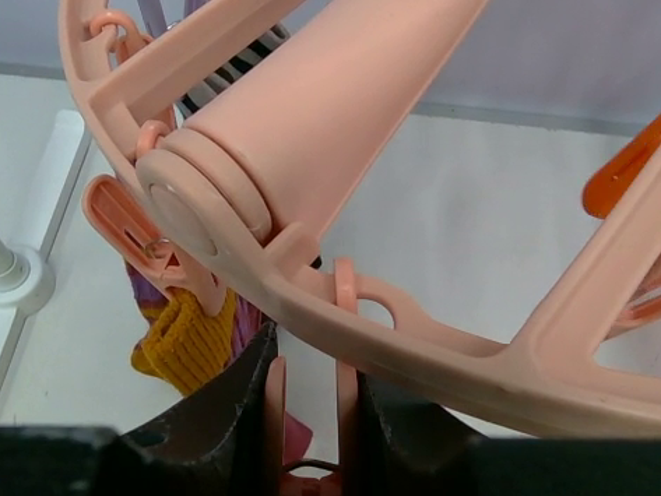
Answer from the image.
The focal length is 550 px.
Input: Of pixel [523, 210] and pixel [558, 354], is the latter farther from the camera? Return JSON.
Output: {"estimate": false}
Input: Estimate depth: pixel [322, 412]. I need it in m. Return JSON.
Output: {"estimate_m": 0.413}
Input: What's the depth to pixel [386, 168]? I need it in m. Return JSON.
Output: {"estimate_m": 0.541}
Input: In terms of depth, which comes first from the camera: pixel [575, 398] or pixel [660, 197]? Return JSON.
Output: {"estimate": "pixel [575, 398]"}
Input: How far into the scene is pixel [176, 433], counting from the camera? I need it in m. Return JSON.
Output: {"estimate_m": 0.077}
